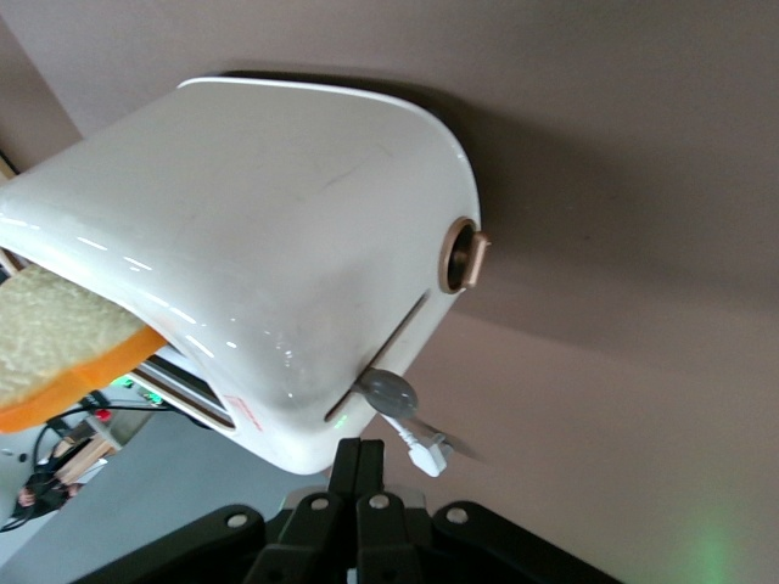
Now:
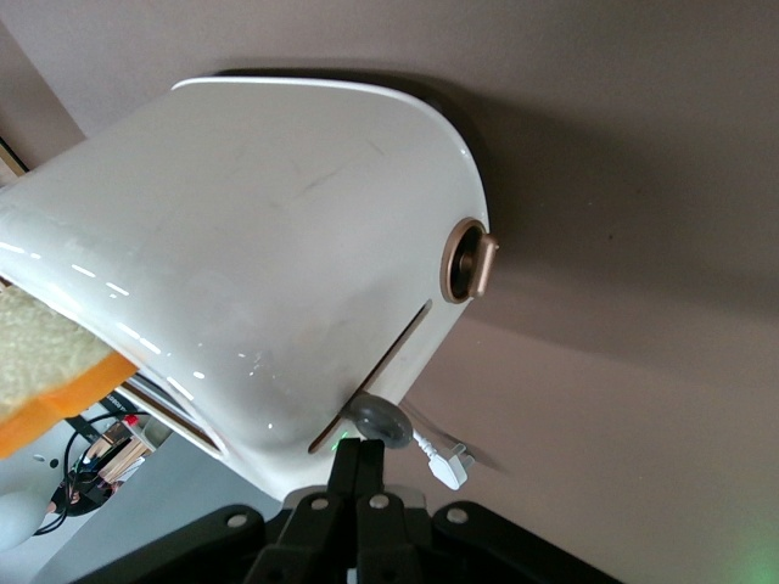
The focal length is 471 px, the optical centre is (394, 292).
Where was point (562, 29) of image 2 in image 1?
[552, 54]
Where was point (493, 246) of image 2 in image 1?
[485, 242]
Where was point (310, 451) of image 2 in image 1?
[326, 420]
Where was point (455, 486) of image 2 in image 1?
[435, 473]
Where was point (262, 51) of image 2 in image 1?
[271, 55]
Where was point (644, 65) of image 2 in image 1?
[621, 89]
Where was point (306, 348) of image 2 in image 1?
[327, 326]
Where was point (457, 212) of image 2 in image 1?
[454, 211]
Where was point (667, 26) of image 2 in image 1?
[641, 57]
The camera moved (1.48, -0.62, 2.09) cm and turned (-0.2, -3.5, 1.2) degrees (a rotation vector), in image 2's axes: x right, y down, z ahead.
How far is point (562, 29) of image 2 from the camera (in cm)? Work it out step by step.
Same point in image 1: (552, 54)
Lens distortion: small
Corrected for the turn = (552, 54) rotated by (0.2, 3.5, -1.2) degrees = (580, 43)
Parallax in x = 580 - 562 = 18 px
Pixels from centre = 580 - 394 = 186 px
Depth = (focal length * move right - pixels from centre * move ahead) / parallax = (471 * 1.48 - 186 * 2.09) / 18 = (697.08 - 388.74) / 18 = 308.34 / 18 = 17.1 cm
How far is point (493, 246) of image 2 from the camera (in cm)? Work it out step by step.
Same point in image 1: (485, 242)
Lens distortion: small
Corrected for the turn = (485, 242) rotated by (0.2, 3.5, -1.2) degrees = (514, 237)
Parallax in x = 514 - 493 = 21 px
Pixels from centre = 514 - 394 = 120 px
Depth = (focal length * move right - pixels from centre * move ahead) / parallax = (471 * 1.48 - 120 * 2.09) / 21 = (697.08 - 250.8) / 21 = 446.28 / 21 = 21.3 cm
